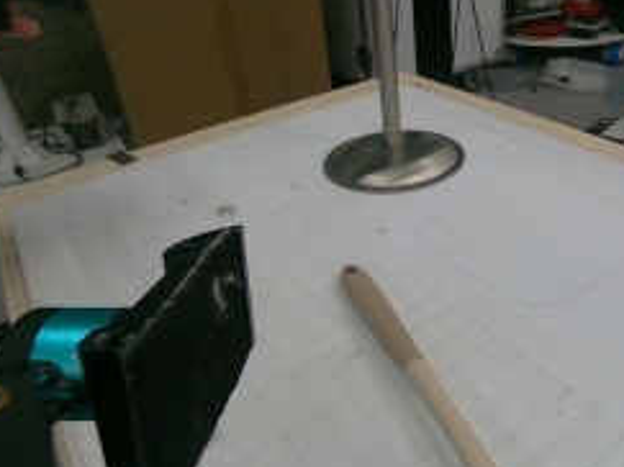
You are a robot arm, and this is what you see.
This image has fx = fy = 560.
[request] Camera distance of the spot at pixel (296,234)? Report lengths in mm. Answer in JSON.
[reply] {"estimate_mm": 489}
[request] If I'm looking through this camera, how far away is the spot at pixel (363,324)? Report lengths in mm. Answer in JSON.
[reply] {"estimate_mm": 377}
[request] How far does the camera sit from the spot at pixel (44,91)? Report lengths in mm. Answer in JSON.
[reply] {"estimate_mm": 2532}
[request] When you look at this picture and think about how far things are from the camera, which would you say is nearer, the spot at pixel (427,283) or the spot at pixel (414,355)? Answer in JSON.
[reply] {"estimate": "spot at pixel (414,355)"}
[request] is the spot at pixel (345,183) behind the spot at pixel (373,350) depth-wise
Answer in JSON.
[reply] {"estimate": true}
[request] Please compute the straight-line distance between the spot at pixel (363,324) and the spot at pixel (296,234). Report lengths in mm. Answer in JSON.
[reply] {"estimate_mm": 136}
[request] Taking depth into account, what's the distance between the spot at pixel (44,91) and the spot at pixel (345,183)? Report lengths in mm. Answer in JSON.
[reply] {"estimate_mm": 2347}
